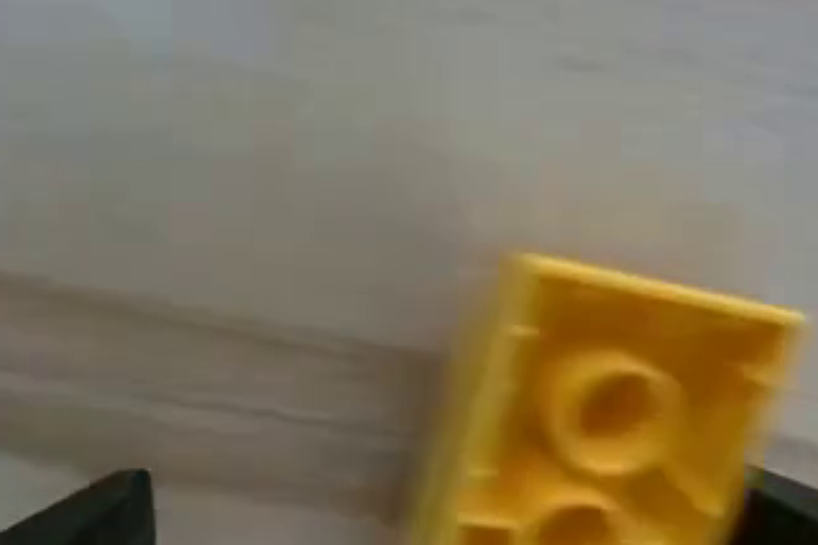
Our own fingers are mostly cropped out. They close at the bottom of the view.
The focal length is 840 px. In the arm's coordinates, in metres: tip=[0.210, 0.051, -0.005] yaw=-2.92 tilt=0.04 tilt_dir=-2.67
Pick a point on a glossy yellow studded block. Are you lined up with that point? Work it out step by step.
Glossy yellow studded block: pixel (596, 518)
Going straight down, the gripper lands at: (454, 511)
Error right in the picture ≈ 0.015 m
Error up in the picture ≈ 0.006 m
Picture right, in the arm's axes = (cos(yaw), sin(yaw)) = (cos(-2.92), sin(-2.92)) = (-0.976, -0.220)
Picture up, in the arm's axes = (-sin(yaw), cos(yaw)) = (0.220, -0.976)
Move = error right · picture right + error up · picture up = 0.015 · (-0.976, -0.220) + 0.006 · (0.220, -0.976) = (-0.013, -0.009) m
Target = tip + move = (0.210, 0.051) + (-0.013, -0.009) = (0.197, 0.042) m
Distance to move = √((-0.013)² + (-0.009)²) = 0.016 m
Lined up (within 0.02 m)? 0.016 < 0.02, so yes
